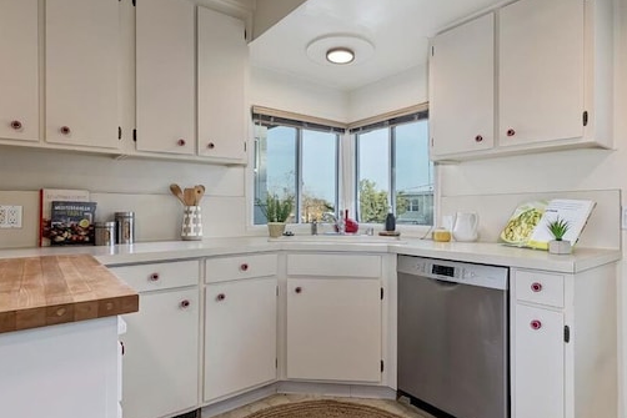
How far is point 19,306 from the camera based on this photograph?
82cm

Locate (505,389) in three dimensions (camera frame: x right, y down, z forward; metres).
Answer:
(0.86, 0.81, 1.65)

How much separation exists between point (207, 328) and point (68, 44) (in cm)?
157

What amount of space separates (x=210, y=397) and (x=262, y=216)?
1.32m

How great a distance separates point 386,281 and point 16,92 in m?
2.06

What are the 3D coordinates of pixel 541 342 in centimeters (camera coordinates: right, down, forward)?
(95, 56, 153)

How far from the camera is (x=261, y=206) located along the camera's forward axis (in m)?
2.95

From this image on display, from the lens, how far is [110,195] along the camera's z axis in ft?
7.47

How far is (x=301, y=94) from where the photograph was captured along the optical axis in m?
3.15

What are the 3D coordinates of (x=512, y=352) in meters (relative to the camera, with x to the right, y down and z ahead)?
(0.88, 0.63, 1.62)

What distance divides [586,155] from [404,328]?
1349mm

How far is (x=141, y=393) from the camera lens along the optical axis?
1823mm

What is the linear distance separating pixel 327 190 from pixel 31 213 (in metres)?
2.08

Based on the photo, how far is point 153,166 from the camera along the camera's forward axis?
2.42m

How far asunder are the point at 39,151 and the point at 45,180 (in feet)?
0.49

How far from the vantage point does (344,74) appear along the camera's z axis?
303cm

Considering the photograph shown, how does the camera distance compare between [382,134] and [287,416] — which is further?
[382,134]

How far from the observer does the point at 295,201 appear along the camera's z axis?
3208 millimetres

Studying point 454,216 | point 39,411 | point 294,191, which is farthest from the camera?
point 294,191

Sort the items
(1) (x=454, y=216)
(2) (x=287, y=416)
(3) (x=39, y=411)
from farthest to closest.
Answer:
(1) (x=454, y=216)
(2) (x=287, y=416)
(3) (x=39, y=411)

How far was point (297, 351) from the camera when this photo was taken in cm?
229

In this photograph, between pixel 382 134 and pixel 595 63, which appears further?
pixel 382 134
